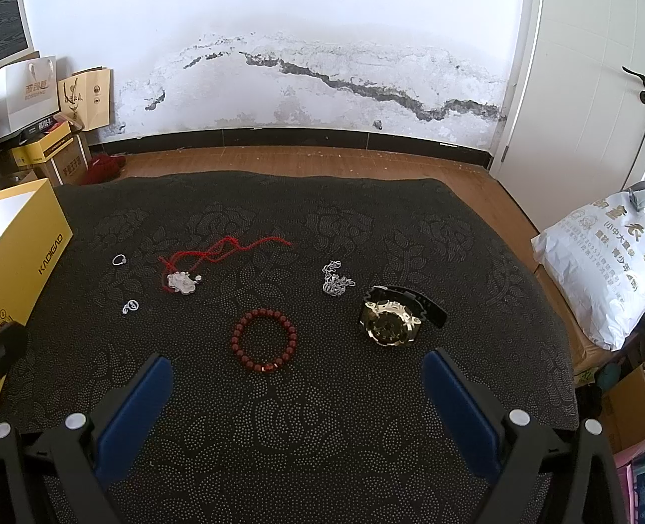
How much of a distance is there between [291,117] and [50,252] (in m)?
1.420

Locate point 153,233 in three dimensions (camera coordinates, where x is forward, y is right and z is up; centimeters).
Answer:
(37.5, -23.1, 4.1)

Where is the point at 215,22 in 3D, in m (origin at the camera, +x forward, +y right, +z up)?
(1.067, -0.483, 1.162)

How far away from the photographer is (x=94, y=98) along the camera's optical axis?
1096mm

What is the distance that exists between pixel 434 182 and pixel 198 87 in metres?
1.364

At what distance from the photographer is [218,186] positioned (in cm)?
46.3

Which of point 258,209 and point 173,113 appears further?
point 173,113

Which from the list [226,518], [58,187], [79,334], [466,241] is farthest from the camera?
[58,187]

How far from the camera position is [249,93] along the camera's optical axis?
136.9 centimetres

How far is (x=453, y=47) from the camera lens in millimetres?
1203

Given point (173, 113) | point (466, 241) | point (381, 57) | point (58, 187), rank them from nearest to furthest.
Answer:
point (466, 241)
point (58, 187)
point (381, 57)
point (173, 113)

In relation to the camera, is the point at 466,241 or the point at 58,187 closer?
the point at 466,241

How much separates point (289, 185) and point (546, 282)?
0.763 metres

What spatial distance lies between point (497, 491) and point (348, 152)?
1.678 metres

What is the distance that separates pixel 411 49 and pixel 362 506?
1.705m

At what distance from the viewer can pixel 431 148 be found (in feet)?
5.351

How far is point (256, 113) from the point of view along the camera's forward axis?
1447 millimetres

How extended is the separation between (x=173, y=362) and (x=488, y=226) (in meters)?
0.489

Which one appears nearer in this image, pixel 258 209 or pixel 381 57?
pixel 258 209

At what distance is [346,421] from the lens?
0.233 meters

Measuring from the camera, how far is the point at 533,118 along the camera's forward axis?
1.189 meters

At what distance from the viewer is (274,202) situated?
17.32 inches

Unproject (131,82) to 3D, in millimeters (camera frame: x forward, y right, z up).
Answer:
(1196, -998, 982)
